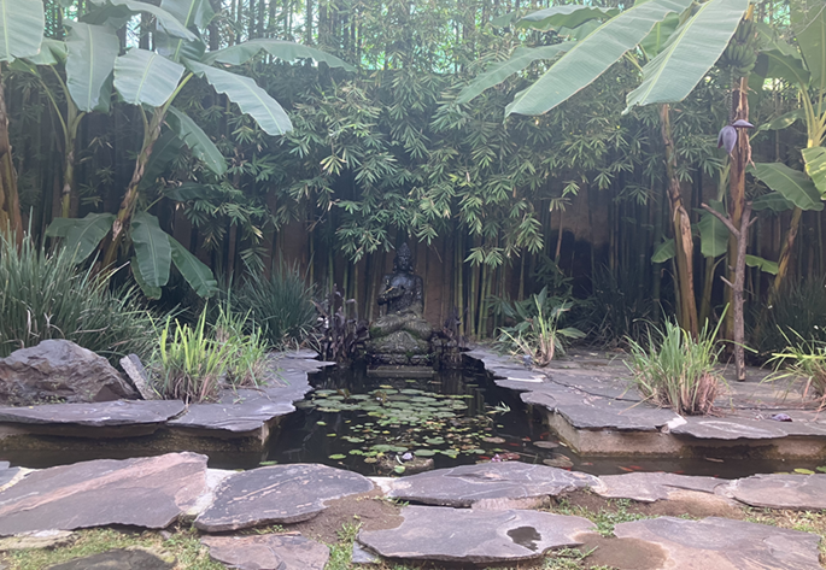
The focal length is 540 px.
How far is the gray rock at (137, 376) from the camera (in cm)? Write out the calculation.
Opposite edges: (125, 355), (154, 399)
Actual span ≈ 32.6 cm
Apparent span = √((154 − 125)² + (399 − 355)²) = 53 px
Distance from the camera = focal length × actual span / apparent span = 540 × 32.6 / 53 = 332.2 cm
